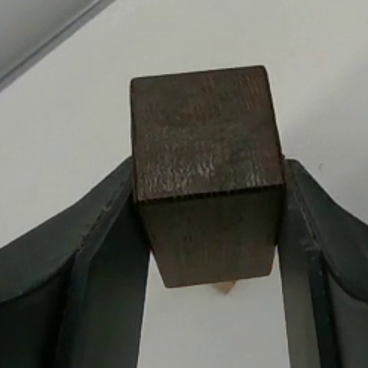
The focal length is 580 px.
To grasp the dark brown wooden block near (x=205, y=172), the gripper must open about 1.2 inches.
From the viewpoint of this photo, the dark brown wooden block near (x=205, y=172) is 4.6 inches away.
